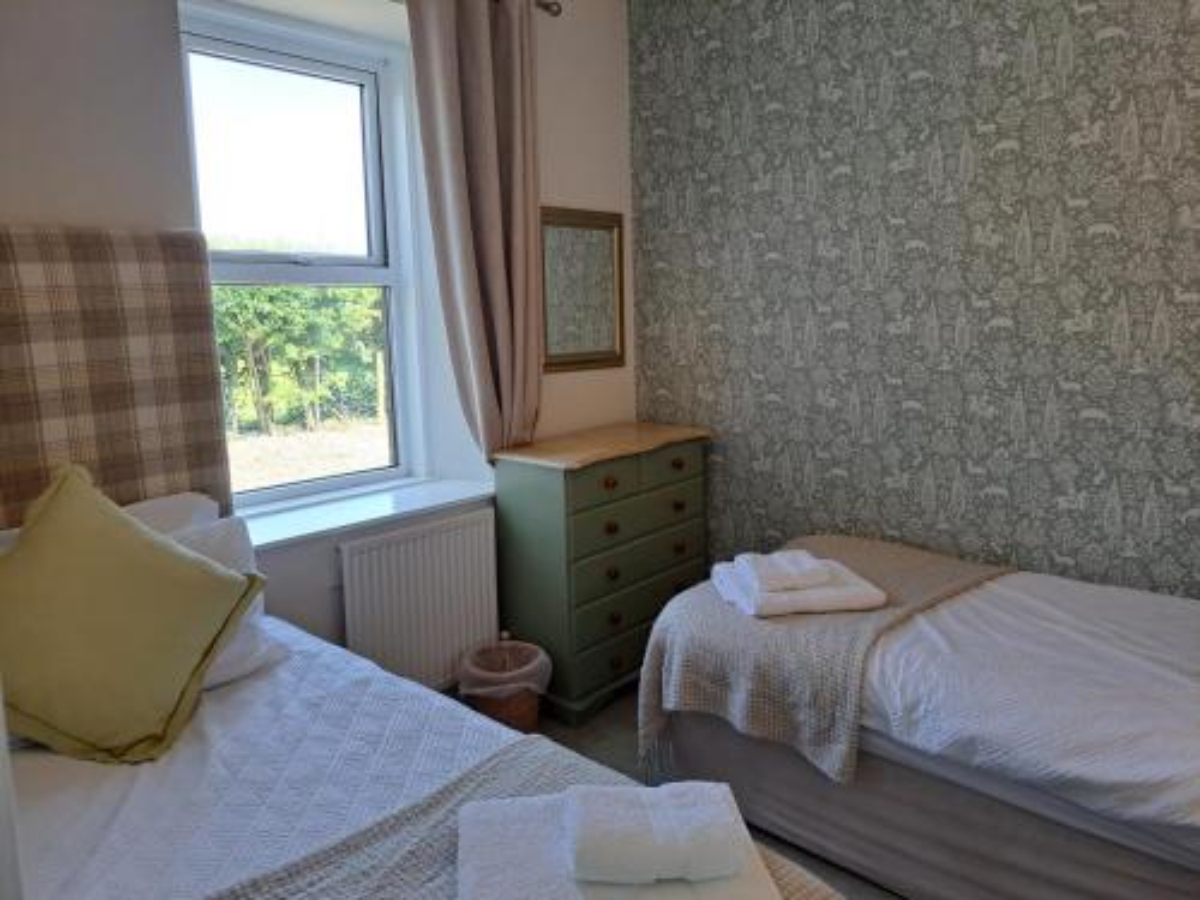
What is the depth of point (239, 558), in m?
2.002
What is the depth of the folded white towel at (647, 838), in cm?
119.1
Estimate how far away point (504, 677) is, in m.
2.799
